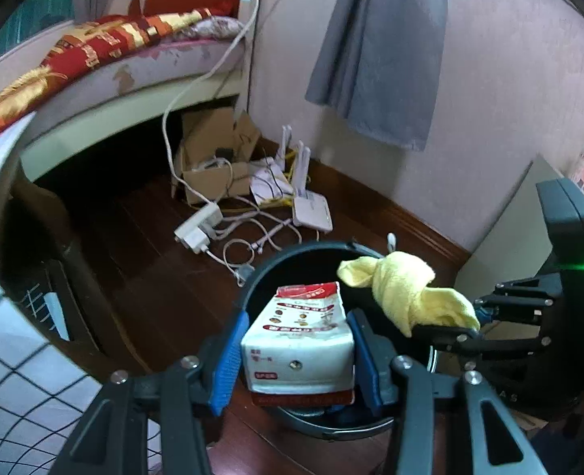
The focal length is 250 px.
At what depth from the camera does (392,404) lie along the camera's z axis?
5.8 cm

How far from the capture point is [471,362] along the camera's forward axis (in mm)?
103

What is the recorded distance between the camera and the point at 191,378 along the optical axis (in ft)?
0.220

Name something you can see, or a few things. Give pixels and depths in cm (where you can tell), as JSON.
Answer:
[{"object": "white router", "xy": [311, 211], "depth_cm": 69.3}, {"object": "cardboard box", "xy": [214, 154], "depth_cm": 86.8}, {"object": "power strip", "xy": [200, 227], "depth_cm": 59.5}, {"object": "checked tablecloth", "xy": [16, 381]}, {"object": "grey cloth", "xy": [380, 57], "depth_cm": 36.6}, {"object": "round black bin", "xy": [263, 272], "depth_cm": 28.5}]

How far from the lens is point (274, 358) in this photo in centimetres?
9.5

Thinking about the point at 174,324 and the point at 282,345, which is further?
the point at 174,324

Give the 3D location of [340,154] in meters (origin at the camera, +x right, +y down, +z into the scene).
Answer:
(0.157, -0.271, 0.765)

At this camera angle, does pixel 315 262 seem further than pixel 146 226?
No

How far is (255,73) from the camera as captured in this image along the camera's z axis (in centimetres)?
77.5

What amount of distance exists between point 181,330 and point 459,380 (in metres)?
0.509

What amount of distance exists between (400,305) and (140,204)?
807 mm

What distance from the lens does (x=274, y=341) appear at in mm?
97

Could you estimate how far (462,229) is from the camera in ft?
1.979

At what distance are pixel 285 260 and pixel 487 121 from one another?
0.589 metres

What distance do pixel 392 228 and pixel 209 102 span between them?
2.523 ft

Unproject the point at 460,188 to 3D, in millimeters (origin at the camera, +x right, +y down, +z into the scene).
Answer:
(460, -143, 554)

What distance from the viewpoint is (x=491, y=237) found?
519 mm

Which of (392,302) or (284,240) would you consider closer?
(392,302)
